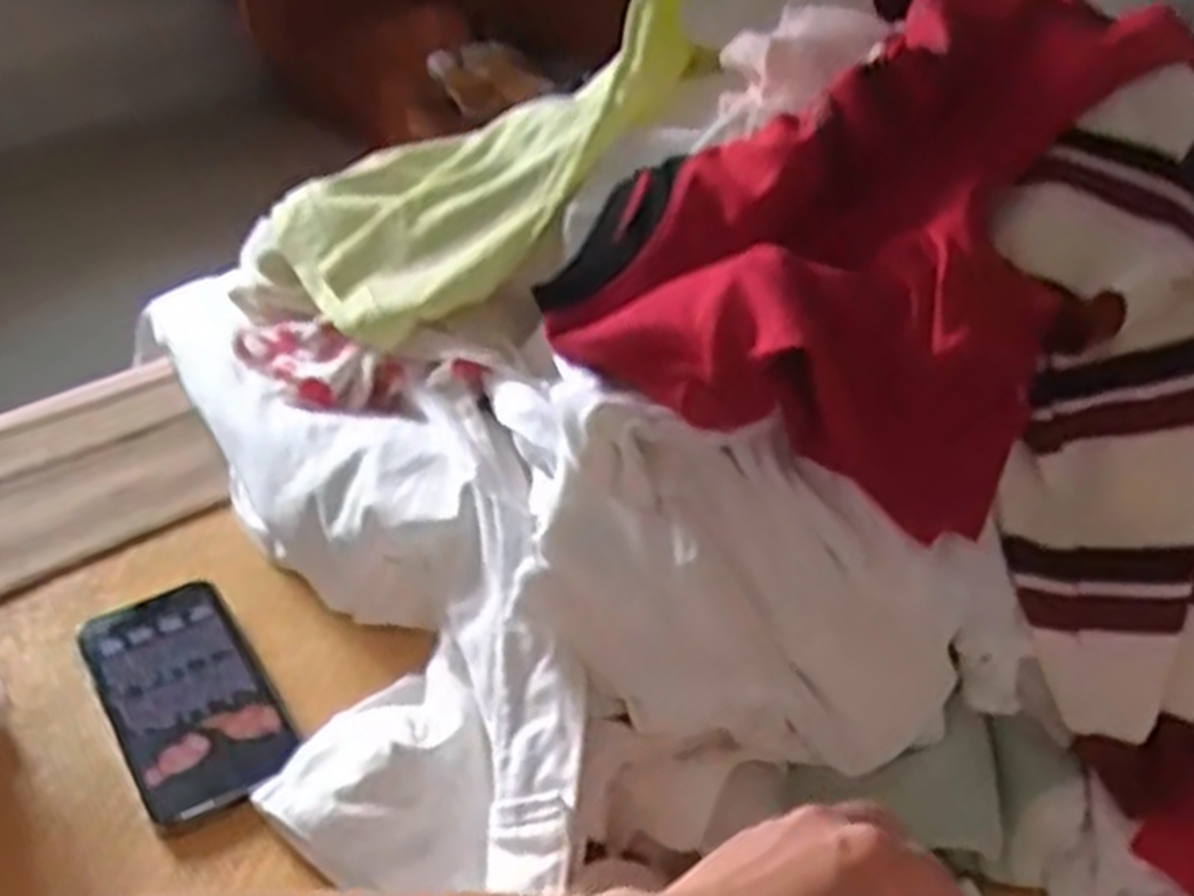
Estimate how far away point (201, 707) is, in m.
0.582
